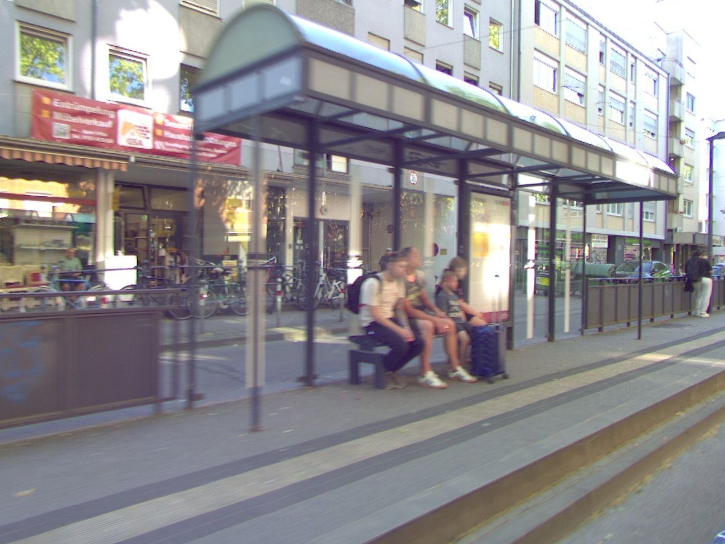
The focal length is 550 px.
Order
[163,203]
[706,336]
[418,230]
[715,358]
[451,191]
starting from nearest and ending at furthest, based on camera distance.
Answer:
1. [715,358]
2. [706,336]
3. [163,203]
4. [451,191]
5. [418,230]

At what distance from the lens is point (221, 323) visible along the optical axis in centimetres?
1075

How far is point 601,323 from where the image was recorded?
1065cm

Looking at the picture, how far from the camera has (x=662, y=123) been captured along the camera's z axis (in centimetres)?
4170

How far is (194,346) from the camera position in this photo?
8.87 m

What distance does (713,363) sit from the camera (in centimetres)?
691

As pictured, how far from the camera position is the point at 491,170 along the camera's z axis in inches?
275

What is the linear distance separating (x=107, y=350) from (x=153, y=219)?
11.4 m

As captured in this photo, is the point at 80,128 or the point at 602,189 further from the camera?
the point at 80,128

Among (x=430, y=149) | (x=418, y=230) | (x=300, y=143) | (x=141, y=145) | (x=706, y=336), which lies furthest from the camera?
(x=418, y=230)

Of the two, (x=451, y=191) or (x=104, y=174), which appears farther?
(x=451, y=191)

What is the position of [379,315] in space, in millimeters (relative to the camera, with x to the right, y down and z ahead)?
(149, 392, 5297)

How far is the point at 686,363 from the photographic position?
270 inches

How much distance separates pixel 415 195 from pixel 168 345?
17.3 m

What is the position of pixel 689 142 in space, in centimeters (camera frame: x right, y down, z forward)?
(2496, -965, 4622)

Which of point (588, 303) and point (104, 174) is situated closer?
point (588, 303)

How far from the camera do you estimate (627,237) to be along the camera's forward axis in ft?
124

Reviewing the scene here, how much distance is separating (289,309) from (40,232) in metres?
6.16

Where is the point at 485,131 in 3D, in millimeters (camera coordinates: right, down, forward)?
(1067, -1191, 5040)

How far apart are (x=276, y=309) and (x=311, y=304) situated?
818 cm

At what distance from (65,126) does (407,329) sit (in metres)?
9.12

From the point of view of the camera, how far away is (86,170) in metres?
13.2

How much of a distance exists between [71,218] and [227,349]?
6.87m
